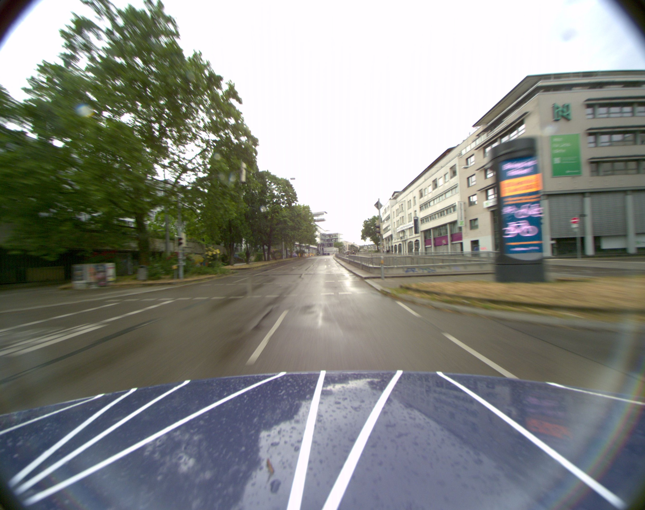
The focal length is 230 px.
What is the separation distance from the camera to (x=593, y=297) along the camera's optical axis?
5.64 m

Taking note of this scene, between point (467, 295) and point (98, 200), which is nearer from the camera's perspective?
point (467, 295)

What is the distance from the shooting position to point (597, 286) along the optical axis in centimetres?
691

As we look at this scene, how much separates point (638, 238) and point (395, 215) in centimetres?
5055

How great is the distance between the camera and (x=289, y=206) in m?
44.6

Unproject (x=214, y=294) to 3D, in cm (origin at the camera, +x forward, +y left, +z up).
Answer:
(1063, 514, -172)

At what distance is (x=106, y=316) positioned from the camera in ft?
22.8

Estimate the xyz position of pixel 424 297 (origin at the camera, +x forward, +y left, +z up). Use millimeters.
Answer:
(6912, -3081, -1221)

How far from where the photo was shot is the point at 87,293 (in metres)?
12.0

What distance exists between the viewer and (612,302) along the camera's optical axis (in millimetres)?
5242

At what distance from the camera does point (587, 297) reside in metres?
5.60

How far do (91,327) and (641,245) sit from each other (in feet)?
142

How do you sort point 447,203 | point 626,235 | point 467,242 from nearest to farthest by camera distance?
point 626,235 < point 467,242 < point 447,203

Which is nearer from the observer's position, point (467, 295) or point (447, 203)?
point (467, 295)

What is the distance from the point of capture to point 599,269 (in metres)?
15.3

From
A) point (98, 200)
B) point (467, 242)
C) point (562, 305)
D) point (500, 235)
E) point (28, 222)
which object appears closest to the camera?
point (562, 305)

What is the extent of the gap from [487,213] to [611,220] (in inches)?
432

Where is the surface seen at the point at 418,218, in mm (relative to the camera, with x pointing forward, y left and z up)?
(53406, -22319, 9275)

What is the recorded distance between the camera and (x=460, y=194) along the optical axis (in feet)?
122

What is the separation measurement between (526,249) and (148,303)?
45.4ft

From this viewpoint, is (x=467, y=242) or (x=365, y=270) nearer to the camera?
(x=365, y=270)

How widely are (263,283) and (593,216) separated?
3369cm

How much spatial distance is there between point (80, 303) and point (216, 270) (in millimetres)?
9124
